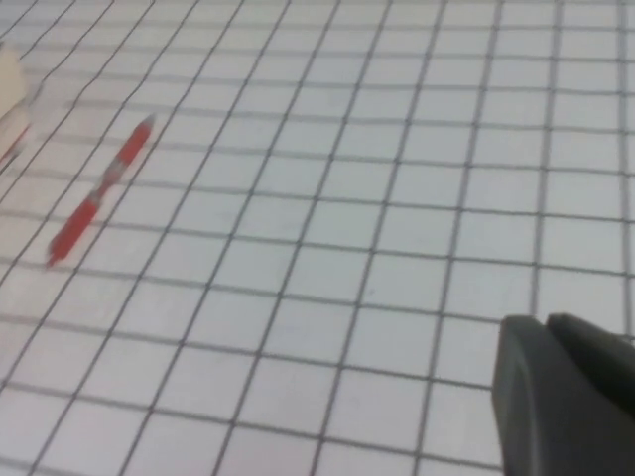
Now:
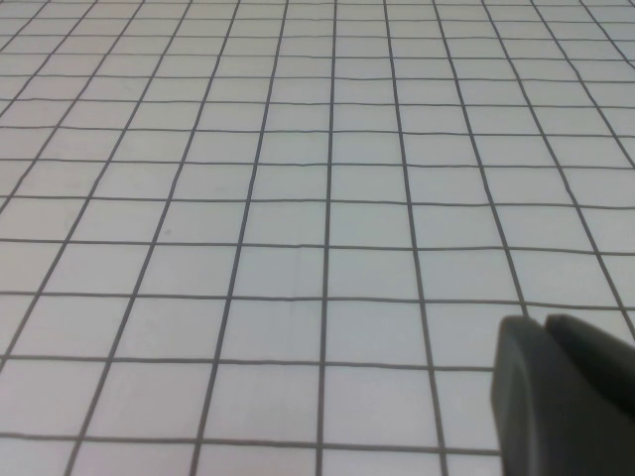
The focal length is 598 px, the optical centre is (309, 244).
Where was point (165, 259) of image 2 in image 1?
[369, 325]
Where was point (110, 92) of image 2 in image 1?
[316, 109]
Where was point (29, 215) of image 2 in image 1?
[247, 259]
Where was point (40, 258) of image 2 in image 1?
[257, 313]
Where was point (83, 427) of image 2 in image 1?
out of view
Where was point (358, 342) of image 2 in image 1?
hidden
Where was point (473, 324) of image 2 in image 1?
out of view
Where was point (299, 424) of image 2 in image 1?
out of view
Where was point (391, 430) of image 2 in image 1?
out of view
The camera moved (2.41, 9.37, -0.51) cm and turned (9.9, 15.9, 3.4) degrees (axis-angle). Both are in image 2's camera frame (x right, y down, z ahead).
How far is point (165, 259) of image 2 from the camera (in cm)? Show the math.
Same point in image 1: (369, 325)
Lens distortion: small
Corrected for the turn = (369, 325) rotated by (-9.9, -15.9, -3.4) degrees = (209, 437)
Shift in y = 437 - 259 = 178 px
Pixels from centre = 437 - 244 = 193 px
Depth = (focal length * move down - pixels from centre * move ahead) / shift = (598 * 9.37 - 193 * (-0.51)) / 178 = (5603.26 - (-98.43)) / 178 = 5701.69 / 178 = 32.0 cm
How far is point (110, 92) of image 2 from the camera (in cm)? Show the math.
Same point in image 1: (316, 109)
Lens distortion: small
Corrected for the turn = (316, 109) rotated by (-9.9, -15.9, -3.4) degrees = (143, 217)
Shift in y = 217 - 92 = 125 px
Pixels from centre = 217 - 244 = -27 px
Depth = (focal length * move down - pixels from centre * move ahead) / shift = (598 * 9.37 - (-27) * (-0.51)) / 125 = (5603.26 - 13.77) / 125 = 5589.49 / 125 = 44.7 cm
